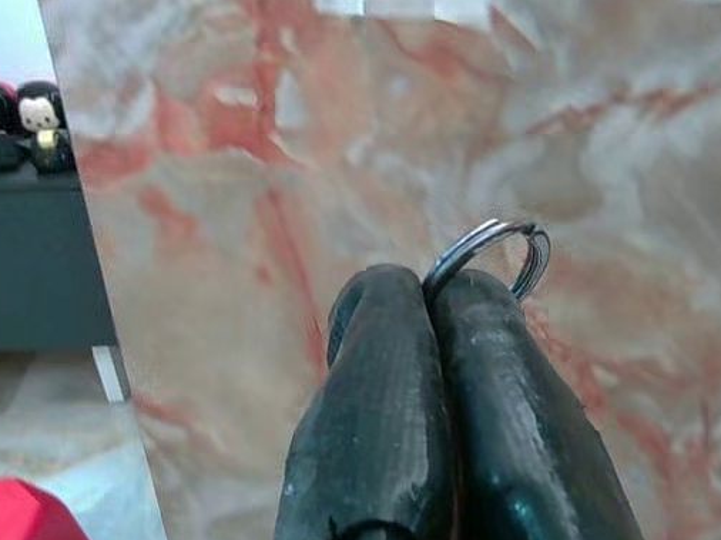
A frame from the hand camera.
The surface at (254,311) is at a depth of 40.6 centimetres.
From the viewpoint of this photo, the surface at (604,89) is 36.2 centimetres away.
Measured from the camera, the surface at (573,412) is 6.1 centimetres away.
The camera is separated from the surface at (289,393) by 44.0 centimetres.
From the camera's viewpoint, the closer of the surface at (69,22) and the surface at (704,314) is the surface at (69,22).
